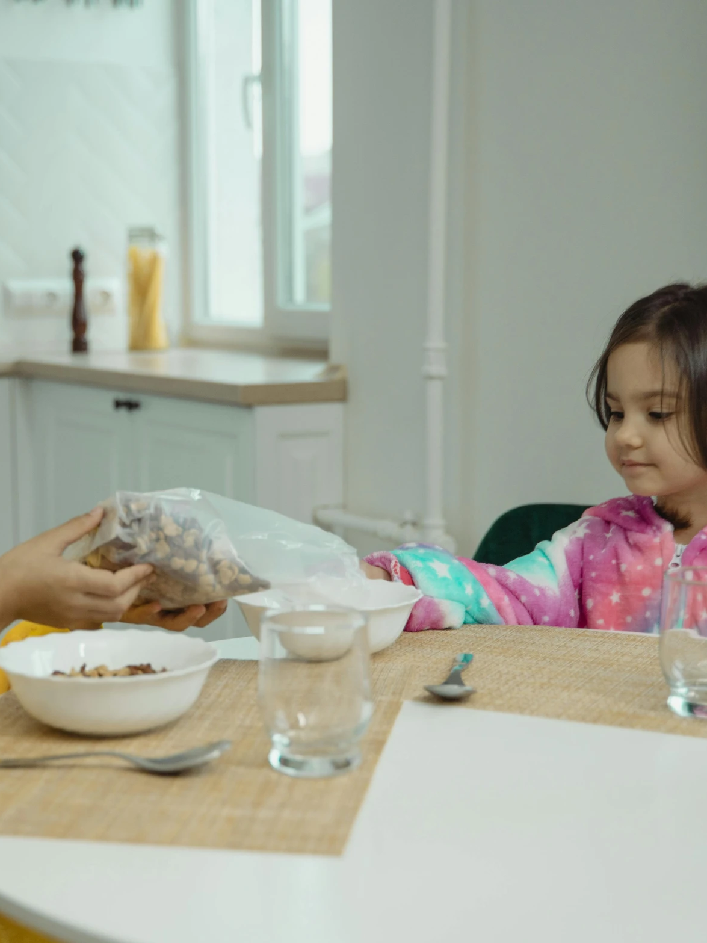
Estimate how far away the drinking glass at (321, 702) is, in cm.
83.3
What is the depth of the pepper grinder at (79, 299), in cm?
360.4
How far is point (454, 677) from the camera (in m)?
0.993
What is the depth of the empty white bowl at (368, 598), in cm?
115.6
